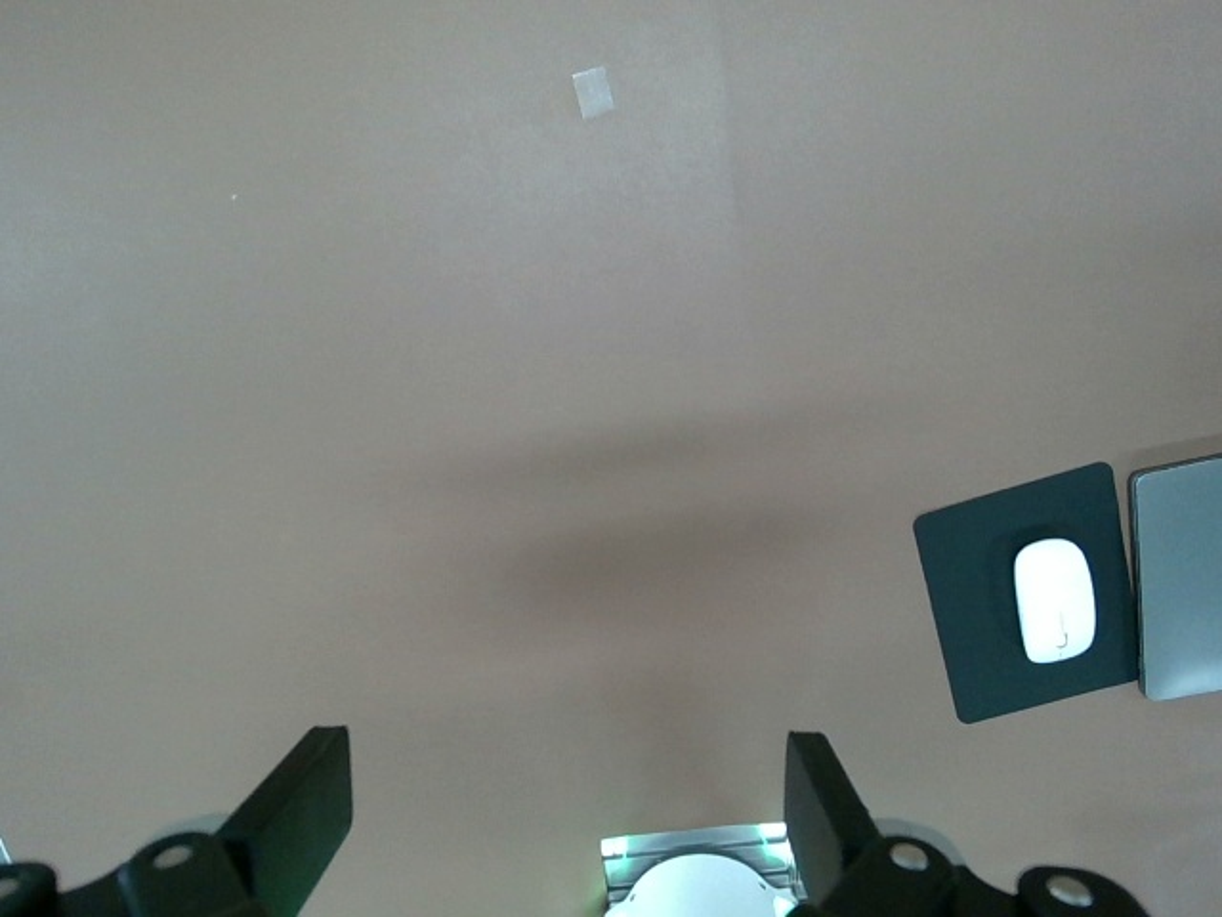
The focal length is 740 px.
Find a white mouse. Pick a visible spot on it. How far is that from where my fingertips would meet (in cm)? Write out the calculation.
Where the fingertips would meet: at (570, 746), depth: about 16.4 cm
White mouse: at (1054, 587), depth: about 59.5 cm
Ahead = object depth - fingertip depth = 59.5 - 16.4 = 43.1 cm
Right of the fingertips: about 36.5 cm
Down from the fingertips: about 3.5 cm
Distance = sqrt(ahead^2 + right^2 + down^2) = sqrt(43.1^2 + 36.5^2 + 3.5^2) = 56.6 cm
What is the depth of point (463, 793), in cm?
68.5
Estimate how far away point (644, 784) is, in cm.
67.6
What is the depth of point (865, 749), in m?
0.66
